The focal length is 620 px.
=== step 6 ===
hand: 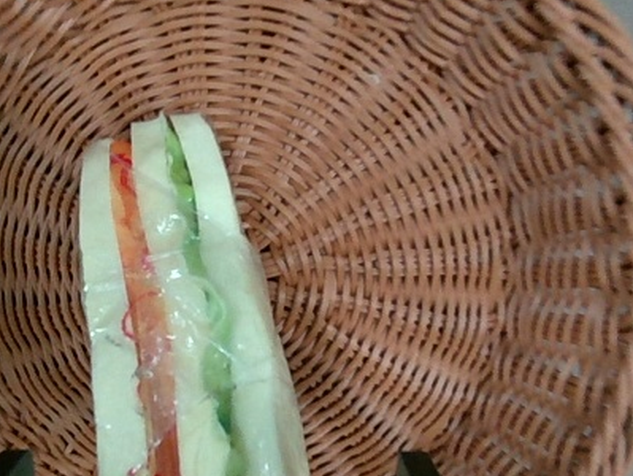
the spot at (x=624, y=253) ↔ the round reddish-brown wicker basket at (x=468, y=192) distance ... 5.8 cm.
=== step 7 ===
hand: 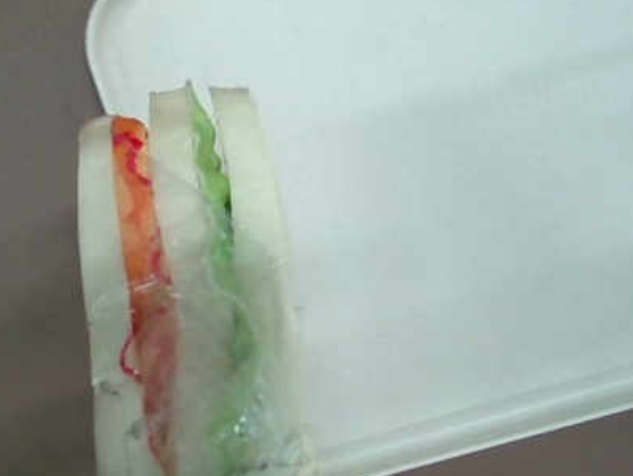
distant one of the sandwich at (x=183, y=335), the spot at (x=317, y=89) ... The spot at (x=317, y=89).
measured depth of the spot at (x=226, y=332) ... 12.3 cm.
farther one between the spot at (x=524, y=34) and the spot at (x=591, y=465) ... The spot at (x=591, y=465).
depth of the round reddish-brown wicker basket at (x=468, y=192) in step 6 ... 23.4 cm.
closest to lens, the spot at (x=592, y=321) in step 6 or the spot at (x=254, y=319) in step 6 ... The spot at (x=254, y=319) in step 6.
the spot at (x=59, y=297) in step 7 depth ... 29.6 cm.
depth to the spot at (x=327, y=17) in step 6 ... 23.1 cm.
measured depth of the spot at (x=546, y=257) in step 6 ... 22.6 cm.
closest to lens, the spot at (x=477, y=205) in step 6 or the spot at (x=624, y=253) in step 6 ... The spot at (x=624, y=253) in step 6.
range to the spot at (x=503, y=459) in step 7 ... 33.2 cm.
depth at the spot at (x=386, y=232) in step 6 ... 23.5 cm.
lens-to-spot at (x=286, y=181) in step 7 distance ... 29.3 cm.
